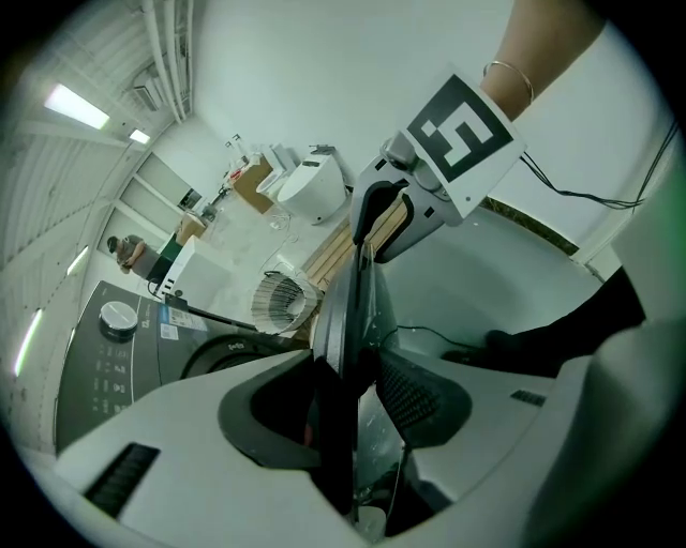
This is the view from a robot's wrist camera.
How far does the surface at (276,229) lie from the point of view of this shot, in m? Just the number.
2.186

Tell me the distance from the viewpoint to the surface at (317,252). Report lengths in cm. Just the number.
156.1

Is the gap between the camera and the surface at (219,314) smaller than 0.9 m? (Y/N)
N

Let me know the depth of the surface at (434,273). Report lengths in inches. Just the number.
32.6

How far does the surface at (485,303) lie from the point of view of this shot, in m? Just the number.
0.653

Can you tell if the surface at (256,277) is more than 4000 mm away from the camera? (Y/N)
N

